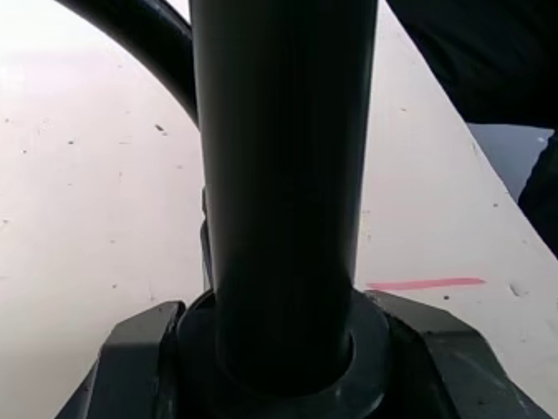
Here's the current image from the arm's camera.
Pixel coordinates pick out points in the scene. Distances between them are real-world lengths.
Going straight from the point at (394,365) to the point at (310,274) covers 21 mm.
The image puts the point at (310,274) at a depth of 67 mm.
The point at (118,330) lies at a distance from the point at (207,75) of about 38 mm.
From the viewpoint of this photo, the point at (52,323) is 110 mm away.
